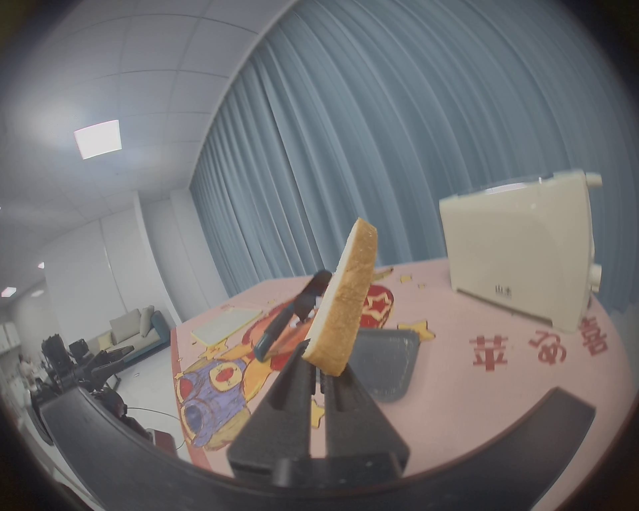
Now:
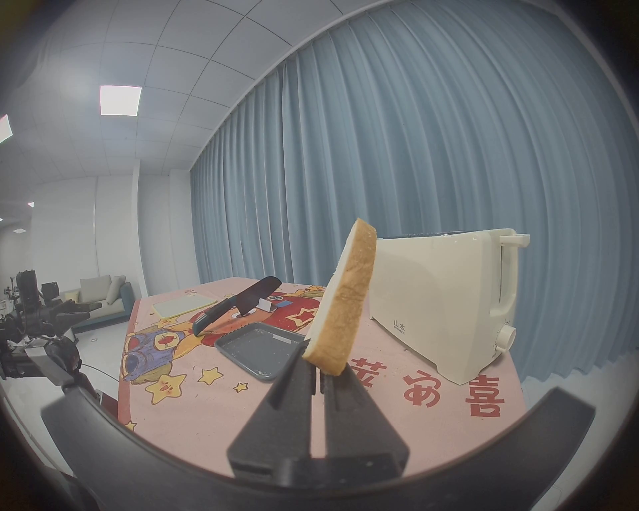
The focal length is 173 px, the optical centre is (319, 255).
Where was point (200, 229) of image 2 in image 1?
[214, 241]
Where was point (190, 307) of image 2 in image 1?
[235, 325]
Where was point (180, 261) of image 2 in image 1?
[203, 277]
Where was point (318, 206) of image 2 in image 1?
[334, 187]
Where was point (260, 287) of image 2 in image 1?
[314, 284]
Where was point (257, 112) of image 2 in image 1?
[242, 110]
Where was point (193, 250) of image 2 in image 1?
[212, 263]
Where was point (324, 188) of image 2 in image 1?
[336, 167]
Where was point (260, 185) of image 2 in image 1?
[265, 182]
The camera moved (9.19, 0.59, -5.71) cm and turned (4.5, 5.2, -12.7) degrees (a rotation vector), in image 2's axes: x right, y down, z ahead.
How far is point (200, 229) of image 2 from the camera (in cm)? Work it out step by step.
Match in image 1: (214, 241)
Lens distortion: too large to triangulate
Depth by eye ≈ 280.3 cm
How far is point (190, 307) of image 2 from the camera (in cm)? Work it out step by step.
Match in image 1: (235, 325)
Lens distortion: too large to triangulate
Depth by eye ≈ 46.5 cm
